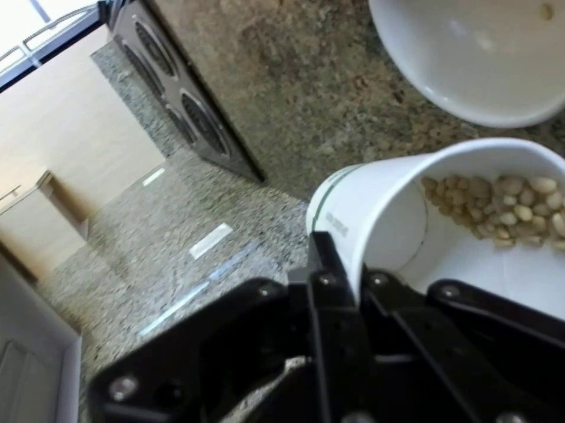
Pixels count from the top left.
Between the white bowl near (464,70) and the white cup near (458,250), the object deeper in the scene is the white bowl.
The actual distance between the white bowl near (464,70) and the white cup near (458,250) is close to 12.2 cm.
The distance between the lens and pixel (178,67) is 104.3 cm.
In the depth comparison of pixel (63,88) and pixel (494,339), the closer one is pixel (494,339).
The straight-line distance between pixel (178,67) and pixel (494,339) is 105.3 cm.
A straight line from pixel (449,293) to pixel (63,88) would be 245.1 cm long.
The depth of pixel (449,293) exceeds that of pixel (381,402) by 4.6 cm.
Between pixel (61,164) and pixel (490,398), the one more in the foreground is pixel (490,398).
